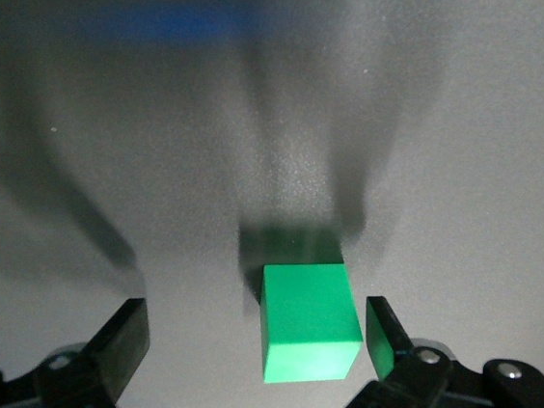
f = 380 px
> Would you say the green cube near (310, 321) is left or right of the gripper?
I'm going with right.
